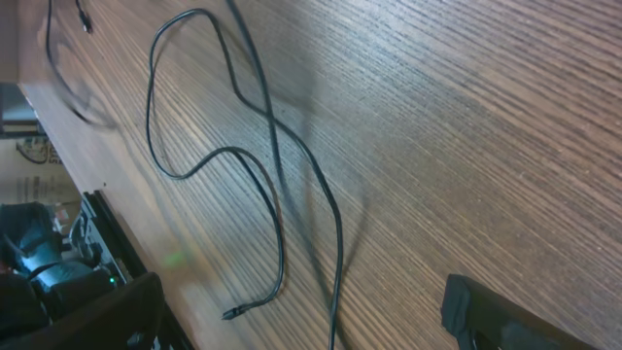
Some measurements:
Please give distance of the spot at [90, 295] from the spot at [247, 164]. Use centimetres.
=> 25.1 centimeters
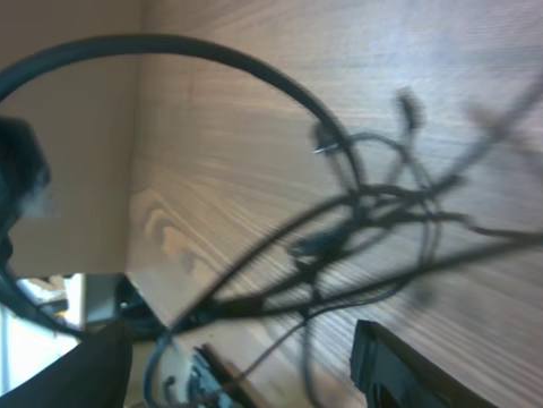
Please give distance of the spot at [506, 274] from the spot at [534, 240]. Use centimetres.
=> 2.7 centimeters
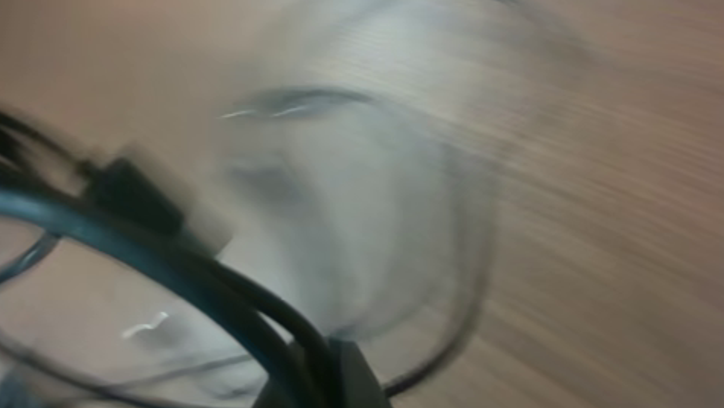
Please give distance of the spot at [648, 270] from the spot at [475, 75]. Use centimetres.
=> 11.5 centimeters
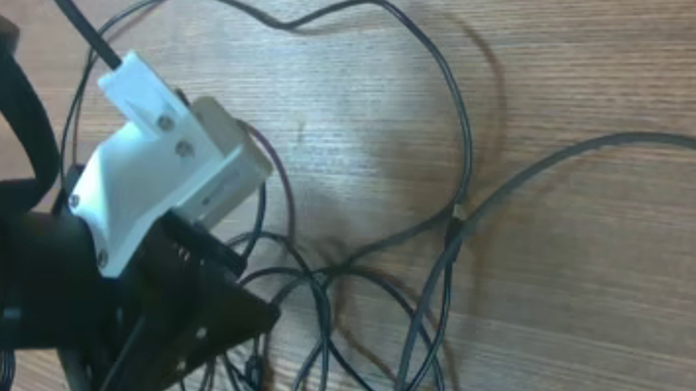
Please give distance of the spot at [482, 217] from the spot at [441, 101]. Use centimetres.
=> 6.2 centimeters
